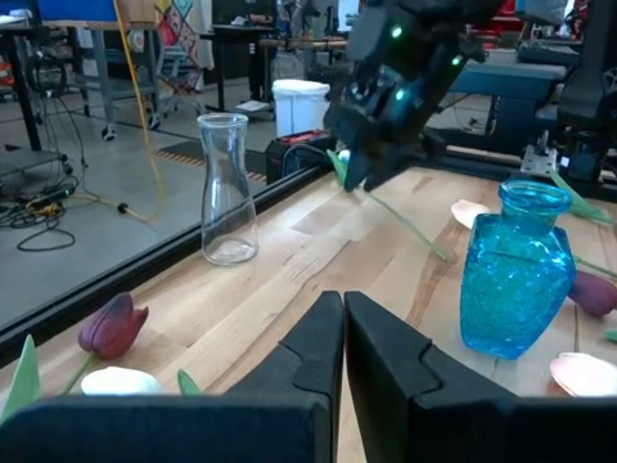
Prompt: quick check: the surface at (217,272) or the green stem at pixel (408,224) closer to cam?
Response: That would be the surface at (217,272).

